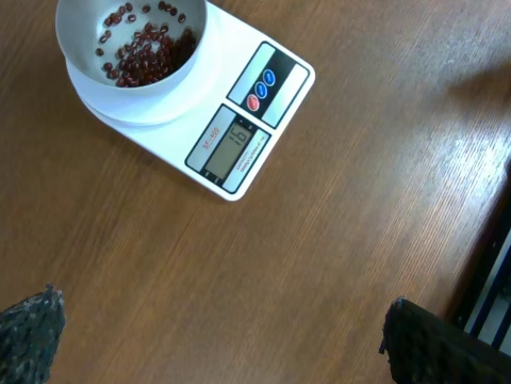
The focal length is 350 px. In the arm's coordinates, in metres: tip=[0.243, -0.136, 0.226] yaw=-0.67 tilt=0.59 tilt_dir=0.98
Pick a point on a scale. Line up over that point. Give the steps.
Scale: pixel (211, 126)
Spot straight below the gripper: (241, 260)
Gap right in the image ~ -0.028 m
Gap up in the image ~ 0.124 m
Image right, in the arm's axes = (cos(yaw), sin(yaw)) = (cos(-0.67), sin(-0.67)) = (0.784, -0.621)
Image up, in the arm's axes = (-sin(yaw), cos(yaw)) = (0.621, 0.784)
Move = gap right * image right + gap up * image up = -0.028 * (0.784, -0.621) + 0.124 * (0.621, 0.784) = (0.055, 0.115) m
New position = tip + move = (0.243, -0.136) + (0.055, 0.115) = (0.298, -0.021) m
Length of the move = sqrt(0.055**2 + 0.115**2) = 0.127 m
Lined up to begin with (within 0.02 m)? 0.127 >= 0.02, so no
